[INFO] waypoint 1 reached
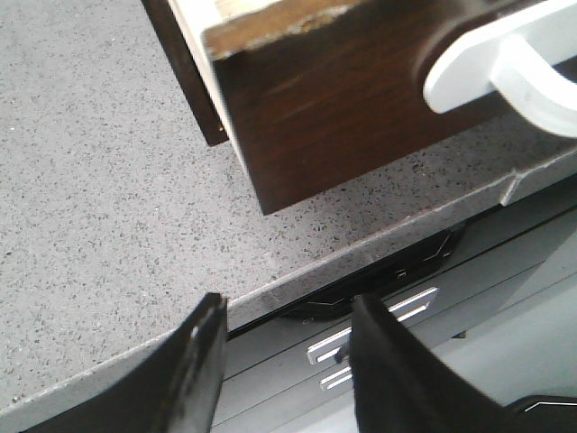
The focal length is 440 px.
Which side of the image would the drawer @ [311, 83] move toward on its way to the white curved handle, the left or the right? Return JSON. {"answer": "right"}
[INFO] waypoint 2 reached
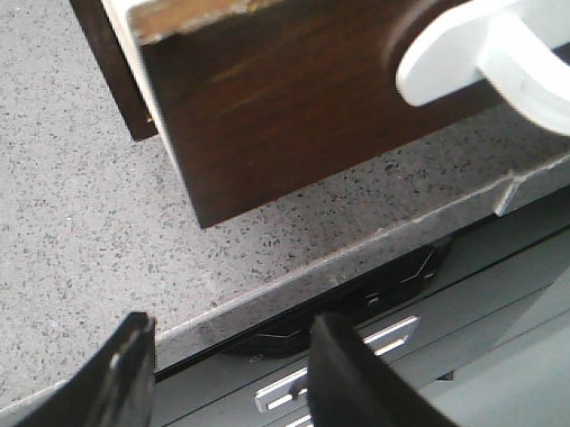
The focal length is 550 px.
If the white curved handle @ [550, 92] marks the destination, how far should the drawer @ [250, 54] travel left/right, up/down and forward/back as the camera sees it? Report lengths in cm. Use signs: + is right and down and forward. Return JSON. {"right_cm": 6.0, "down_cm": 0.6, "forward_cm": 0.5}
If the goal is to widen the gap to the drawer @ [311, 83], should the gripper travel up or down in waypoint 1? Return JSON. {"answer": "down"}
